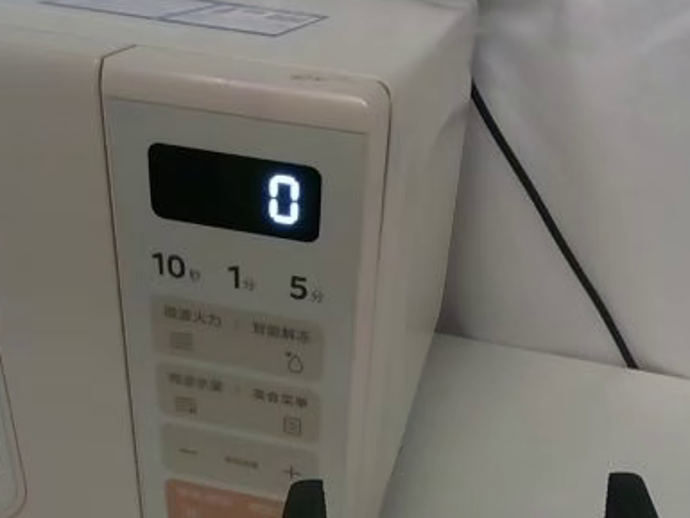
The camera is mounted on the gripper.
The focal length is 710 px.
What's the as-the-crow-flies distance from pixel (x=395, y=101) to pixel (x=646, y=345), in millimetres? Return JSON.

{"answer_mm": 394}

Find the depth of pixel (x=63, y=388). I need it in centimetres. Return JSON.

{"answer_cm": 26.8}

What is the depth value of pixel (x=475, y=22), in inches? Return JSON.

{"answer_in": 17.1}

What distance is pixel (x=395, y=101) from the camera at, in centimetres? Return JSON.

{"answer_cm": 20.7}

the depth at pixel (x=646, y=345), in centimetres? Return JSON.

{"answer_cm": 51.7}

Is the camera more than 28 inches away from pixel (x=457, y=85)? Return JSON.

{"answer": false}

